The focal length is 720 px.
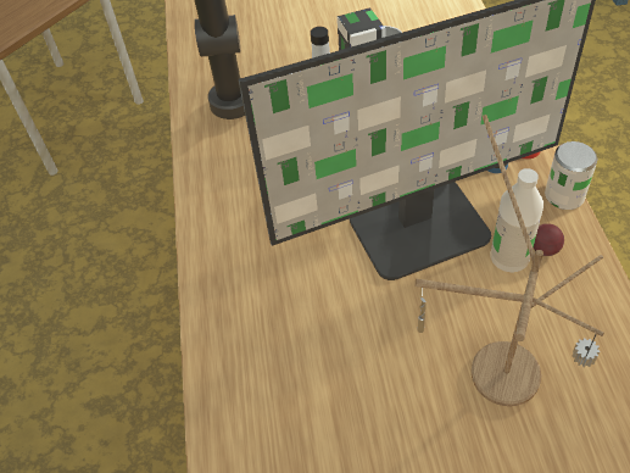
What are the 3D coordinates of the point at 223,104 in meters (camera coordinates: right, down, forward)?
(-0.184, -0.269, 1.489)

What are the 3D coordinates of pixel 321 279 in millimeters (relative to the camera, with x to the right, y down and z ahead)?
(11, 74, 1244)

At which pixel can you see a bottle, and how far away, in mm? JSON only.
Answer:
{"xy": [508, 229], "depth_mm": 1144}

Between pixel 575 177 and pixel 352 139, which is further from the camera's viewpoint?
pixel 575 177

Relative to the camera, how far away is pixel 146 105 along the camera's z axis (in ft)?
8.140

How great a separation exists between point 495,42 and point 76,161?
165.9 cm

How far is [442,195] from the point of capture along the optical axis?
52.31 inches

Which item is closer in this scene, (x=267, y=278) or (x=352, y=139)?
(x=352, y=139)

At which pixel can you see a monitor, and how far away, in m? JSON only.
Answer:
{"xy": [414, 126], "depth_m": 1.084}

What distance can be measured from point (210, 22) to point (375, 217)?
1.533ft

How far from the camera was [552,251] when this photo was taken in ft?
3.954

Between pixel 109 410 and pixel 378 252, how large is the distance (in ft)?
2.943

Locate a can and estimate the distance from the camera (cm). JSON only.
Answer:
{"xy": [570, 174], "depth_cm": 122.4}

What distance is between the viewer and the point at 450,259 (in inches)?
49.10

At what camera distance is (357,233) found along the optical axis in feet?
4.229

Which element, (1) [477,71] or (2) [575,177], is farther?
(2) [575,177]

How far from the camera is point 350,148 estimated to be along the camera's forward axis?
1.067 m

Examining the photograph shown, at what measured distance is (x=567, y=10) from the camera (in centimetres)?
102.1

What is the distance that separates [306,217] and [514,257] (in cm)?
35.6

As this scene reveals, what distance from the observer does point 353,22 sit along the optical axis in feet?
4.488

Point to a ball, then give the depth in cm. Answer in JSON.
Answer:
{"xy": [548, 239], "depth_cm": 119.8}
